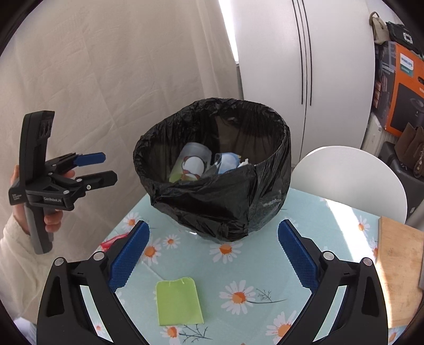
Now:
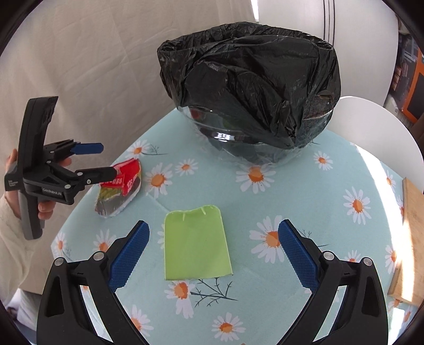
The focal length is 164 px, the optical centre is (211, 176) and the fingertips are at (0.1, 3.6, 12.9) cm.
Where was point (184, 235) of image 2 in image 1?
[170, 297]
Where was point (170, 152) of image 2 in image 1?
[158, 227]
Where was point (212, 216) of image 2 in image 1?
[189, 285]
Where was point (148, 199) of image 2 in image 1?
[143, 267]
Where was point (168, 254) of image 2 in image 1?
[160, 309]
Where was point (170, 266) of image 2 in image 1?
[162, 316]
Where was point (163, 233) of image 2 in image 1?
[156, 294]
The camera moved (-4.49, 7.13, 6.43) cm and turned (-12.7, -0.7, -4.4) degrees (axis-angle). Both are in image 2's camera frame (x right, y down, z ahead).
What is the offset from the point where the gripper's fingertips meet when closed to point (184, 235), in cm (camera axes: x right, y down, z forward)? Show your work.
In image 1: (170, 297)
Lens distortion: too large to triangulate
Depth ≈ 17.8 cm
Right of the camera ≈ -3.1 cm
Down from the camera ≈ 6.8 cm
From the fingertips = (right, down, depth) - fingertips = (-3.1, 6.8, 17.8) - (0.1, 3.6, 12.9) = (-3.2, 3.2, 4.9) cm
Is that point where the fingertips would close? no
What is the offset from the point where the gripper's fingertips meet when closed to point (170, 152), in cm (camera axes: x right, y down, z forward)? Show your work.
In image 1: (158, 227)
Lens distortion: too large to triangulate
Depth ≈ 29.8 cm
Right of the camera ≈ -7.6 cm
Down from the camera ≈ -4.4 cm
From the fingertips = (right, down, depth) - fingertips = (-7.6, -4.4, 29.8) - (0.1, 3.6, 12.9) = (-7.7, -8.0, 16.9) cm
Is that point where the fingertips would close? no
